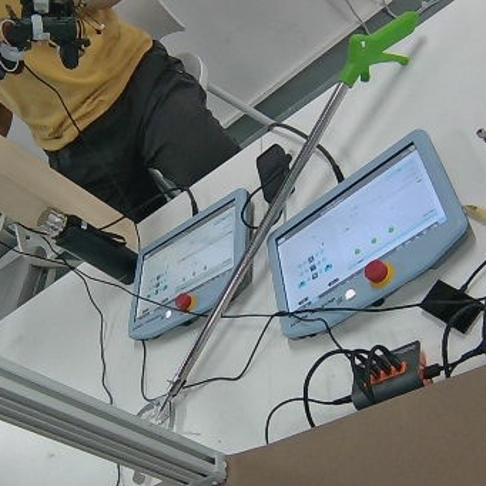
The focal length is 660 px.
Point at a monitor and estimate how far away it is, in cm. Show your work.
Location: (385, 227)
Endpoints: (277, 296), (449, 181)
Span in pixels = √((449 - 277)² + (296 - 181)²) = 207 px
Actual span ≈ 29.2 cm
Distance from the camera = focal length × actual span / span in pixels = 660 × 29.2 / 207 = 93.1 cm
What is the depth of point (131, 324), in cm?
124.8
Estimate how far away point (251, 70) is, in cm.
256.1
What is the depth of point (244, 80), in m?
2.596
